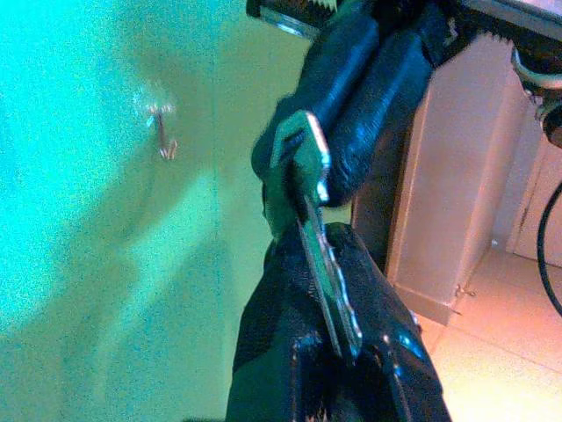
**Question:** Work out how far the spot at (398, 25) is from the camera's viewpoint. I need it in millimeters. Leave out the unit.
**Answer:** 97

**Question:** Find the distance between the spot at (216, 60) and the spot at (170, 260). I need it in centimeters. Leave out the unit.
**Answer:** 12.4

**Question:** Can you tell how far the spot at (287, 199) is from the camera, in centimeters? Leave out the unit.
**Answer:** 7.7

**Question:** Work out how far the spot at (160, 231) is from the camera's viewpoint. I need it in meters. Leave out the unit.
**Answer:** 0.209

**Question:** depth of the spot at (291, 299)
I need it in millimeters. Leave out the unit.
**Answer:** 65

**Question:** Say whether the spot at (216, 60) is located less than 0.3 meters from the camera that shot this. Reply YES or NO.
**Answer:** YES

